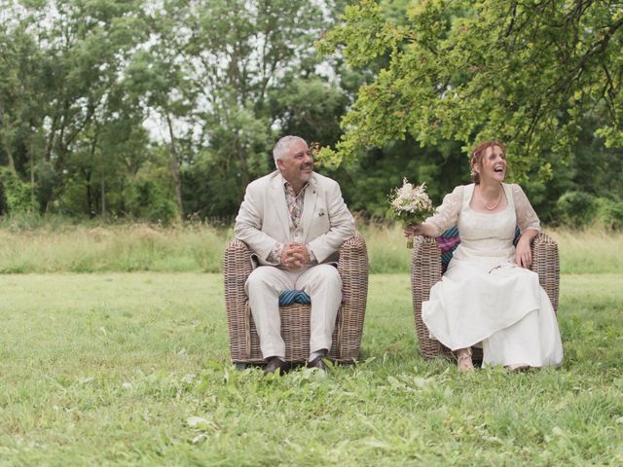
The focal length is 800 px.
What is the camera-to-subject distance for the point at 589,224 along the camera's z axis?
23594 millimetres

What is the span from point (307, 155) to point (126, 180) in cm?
3020

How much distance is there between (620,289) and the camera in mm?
10992

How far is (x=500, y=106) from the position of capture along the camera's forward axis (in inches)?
327

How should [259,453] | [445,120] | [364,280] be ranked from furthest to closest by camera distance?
[445,120] → [364,280] → [259,453]

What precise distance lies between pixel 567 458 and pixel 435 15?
211 inches

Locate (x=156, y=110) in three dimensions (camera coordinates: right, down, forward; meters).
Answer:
(-5.71, -4.53, 29.48)

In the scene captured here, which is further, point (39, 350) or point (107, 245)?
point (107, 245)

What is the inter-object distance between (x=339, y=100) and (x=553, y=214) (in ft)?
27.8

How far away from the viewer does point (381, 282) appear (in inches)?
471

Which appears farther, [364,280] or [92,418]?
[364,280]

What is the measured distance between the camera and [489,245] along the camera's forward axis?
5.30m

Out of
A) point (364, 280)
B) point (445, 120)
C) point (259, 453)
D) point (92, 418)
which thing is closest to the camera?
point (259, 453)

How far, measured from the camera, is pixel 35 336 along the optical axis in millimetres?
6438

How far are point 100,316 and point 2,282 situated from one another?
4.58 metres

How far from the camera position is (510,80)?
26.2 feet

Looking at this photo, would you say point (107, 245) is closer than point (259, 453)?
No

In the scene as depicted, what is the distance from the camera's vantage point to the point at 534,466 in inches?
118

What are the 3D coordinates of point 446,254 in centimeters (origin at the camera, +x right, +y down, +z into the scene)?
(92, 14, 548)

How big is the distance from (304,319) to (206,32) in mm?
24542

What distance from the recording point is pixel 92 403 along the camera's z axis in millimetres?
3979

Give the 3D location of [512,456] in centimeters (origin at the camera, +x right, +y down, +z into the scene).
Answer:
(78, 86, 310)

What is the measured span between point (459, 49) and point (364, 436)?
17.3 ft
